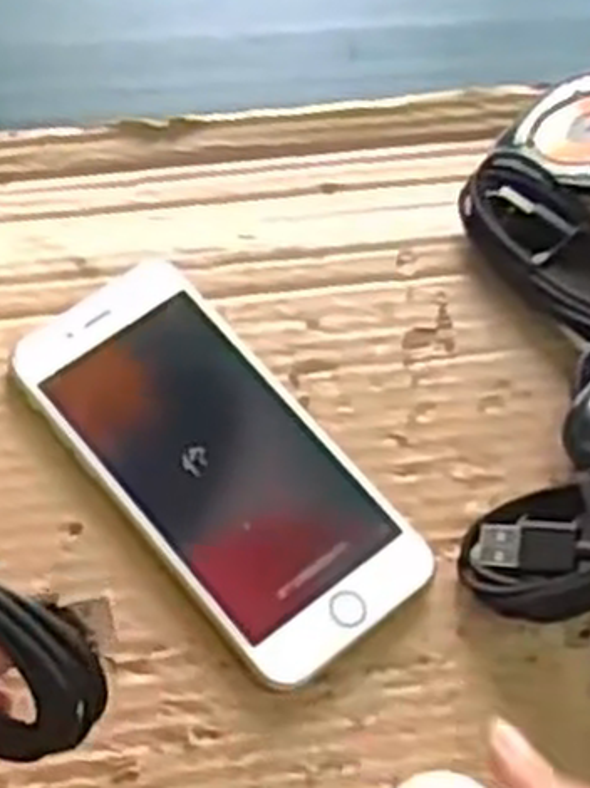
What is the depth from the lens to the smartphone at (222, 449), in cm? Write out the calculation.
Opposite edges: (84, 297), (365, 635)
Physical size parallel to the image plane ~ 13.5 cm
Apparent size = sqrt((365 - 84)**2 + (635 - 297)**2) = 440 px
Focal length ~ 1310 px
Depth = focal length * physical size / apparent size = 1310 * 13.5 / 440 = 40.2 cm
